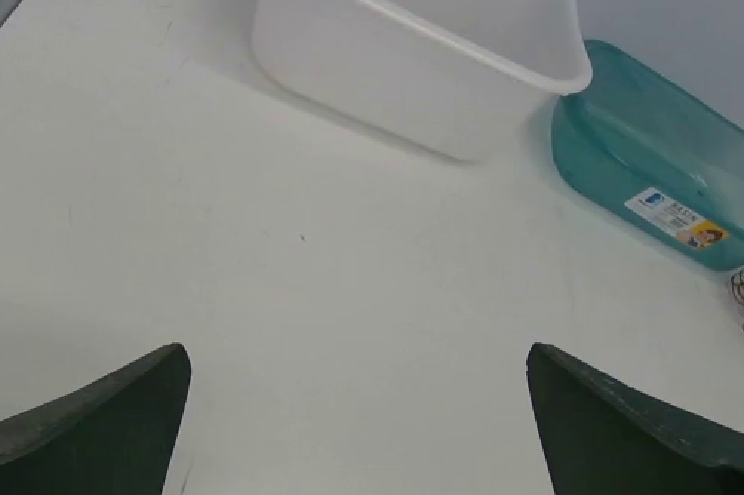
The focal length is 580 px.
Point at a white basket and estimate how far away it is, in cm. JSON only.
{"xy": [433, 33], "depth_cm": 48.1}
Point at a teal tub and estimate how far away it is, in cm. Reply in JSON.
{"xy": [640, 145], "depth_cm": 83.2}
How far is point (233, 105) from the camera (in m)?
0.562
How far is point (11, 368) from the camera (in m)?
0.377
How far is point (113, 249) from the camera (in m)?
0.444
